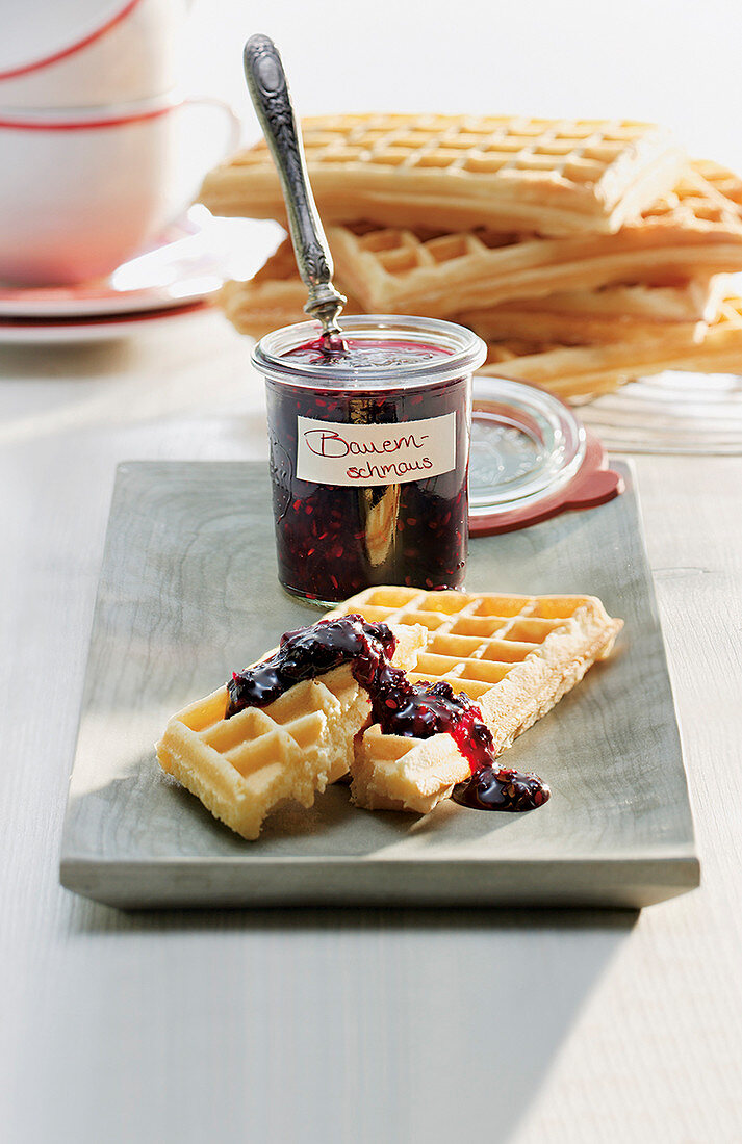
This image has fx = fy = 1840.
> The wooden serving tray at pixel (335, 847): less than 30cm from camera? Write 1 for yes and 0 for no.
0
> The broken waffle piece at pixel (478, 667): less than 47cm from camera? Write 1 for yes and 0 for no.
0
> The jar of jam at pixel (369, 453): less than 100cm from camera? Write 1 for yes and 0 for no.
1
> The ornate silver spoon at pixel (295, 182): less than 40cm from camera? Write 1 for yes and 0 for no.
0
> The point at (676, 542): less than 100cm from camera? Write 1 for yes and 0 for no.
1
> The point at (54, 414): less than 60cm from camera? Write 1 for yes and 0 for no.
0
